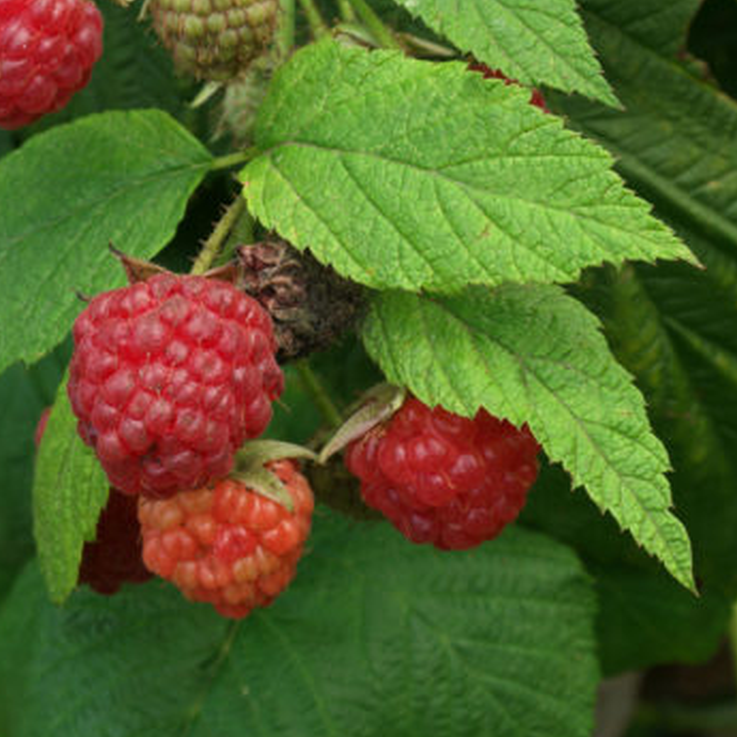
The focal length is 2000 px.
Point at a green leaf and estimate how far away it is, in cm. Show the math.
Location: (434, 176)
Edges: (259, 129), (682, 248)
Size in pixels = sqrt((682 - 259)**2 + (248 - 129)**2) = 439 px
True size ~ 3.8 cm
Distance from the camera = focal length * true size / size in pixels = 2000 * 3.8 / 439 = 17.3 cm
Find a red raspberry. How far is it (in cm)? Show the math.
Location: (171, 381)
Edges: (120, 490), (221, 283)
Size in pixels = sqrt((221 - 120)**2 + (490 - 283)**2) = 230 px
True size ~ 2.0 cm
Distance from the camera = focal length * true size / size in pixels = 2000 * 2.0 / 230 = 17.4 cm
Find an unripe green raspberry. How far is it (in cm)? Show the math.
Location: (216, 22)
Edges: (159, 37), (278, 3)
Size in pixels = sqrt((278 - 159)**2 + (37 - 3)**2) = 124 px
True size ~ 1.1 cm
Distance from the camera = focal length * true size / size in pixels = 2000 * 1.1 / 124 = 17.7 cm
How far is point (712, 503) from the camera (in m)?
0.24
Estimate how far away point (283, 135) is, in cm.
18.5
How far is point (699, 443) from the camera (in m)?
0.23
